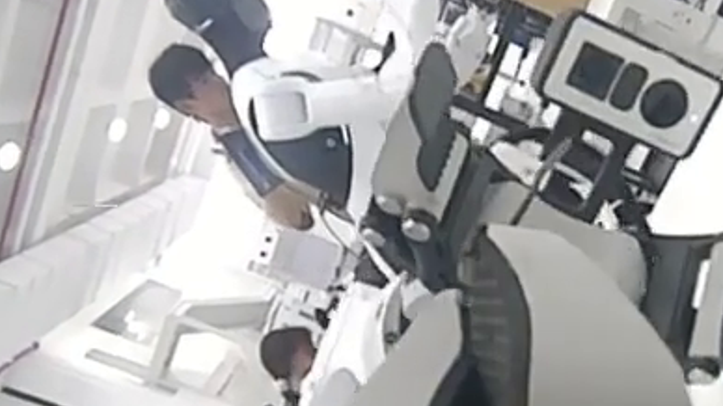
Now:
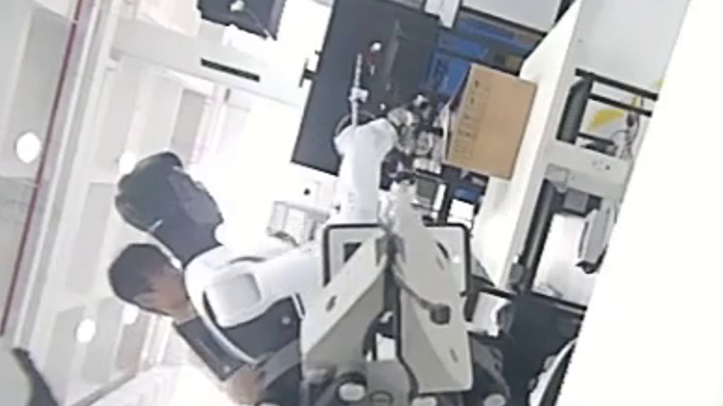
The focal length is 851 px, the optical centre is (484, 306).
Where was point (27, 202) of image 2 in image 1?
out of view
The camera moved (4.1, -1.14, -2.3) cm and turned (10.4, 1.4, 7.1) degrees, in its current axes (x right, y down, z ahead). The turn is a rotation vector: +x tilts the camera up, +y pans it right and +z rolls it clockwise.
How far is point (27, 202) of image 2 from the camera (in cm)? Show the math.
Match in image 1: out of view, so can't triangulate
Depth ≈ 564.2 cm
